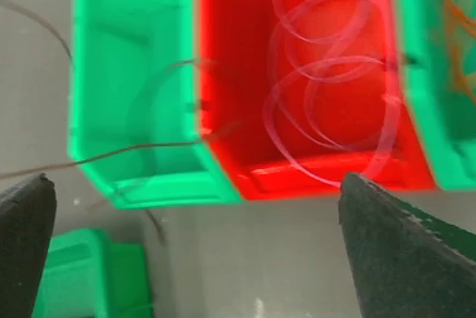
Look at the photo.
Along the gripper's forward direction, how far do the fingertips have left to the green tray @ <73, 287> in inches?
3.7 inches

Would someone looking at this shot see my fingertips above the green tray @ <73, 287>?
Yes

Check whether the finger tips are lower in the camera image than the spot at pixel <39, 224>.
No

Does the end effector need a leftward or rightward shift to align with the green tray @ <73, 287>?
Left

